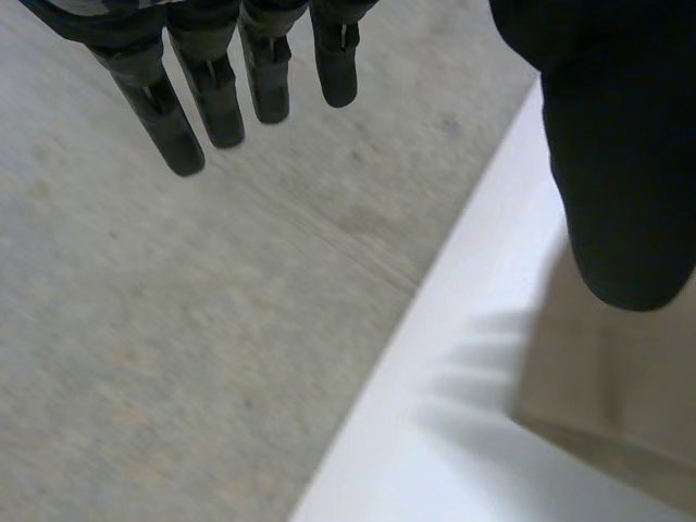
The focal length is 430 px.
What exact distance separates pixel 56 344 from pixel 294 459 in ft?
0.880

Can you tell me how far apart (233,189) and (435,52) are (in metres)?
0.334

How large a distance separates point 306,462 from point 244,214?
279mm

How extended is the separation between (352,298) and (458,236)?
14.4cm

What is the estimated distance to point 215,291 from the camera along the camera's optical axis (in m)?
0.463

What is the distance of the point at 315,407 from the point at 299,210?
22.3 cm

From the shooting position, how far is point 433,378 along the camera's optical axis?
338 mm

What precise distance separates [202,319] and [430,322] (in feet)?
0.783

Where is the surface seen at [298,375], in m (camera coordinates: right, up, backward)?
(-0.055, -0.122, -0.467)

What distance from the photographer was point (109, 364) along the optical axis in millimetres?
429

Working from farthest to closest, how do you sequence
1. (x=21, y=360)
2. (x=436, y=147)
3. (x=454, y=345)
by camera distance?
(x=436, y=147), (x=21, y=360), (x=454, y=345)

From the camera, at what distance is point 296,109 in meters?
0.520

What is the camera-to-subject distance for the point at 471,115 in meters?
0.571

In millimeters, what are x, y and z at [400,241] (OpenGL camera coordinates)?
(63, 27, -519)

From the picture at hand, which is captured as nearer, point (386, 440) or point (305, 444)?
point (386, 440)

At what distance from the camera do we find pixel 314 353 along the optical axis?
1.556ft

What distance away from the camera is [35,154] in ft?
1.470

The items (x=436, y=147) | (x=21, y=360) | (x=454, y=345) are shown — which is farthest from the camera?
(x=436, y=147)

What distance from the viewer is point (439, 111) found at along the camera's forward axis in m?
0.562

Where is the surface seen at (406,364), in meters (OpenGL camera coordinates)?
(0.054, -0.096, -0.407)

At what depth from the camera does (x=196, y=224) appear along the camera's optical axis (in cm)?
47.1

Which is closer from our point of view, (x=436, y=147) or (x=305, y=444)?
(x=305, y=444)

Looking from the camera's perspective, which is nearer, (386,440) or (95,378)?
(386,440)
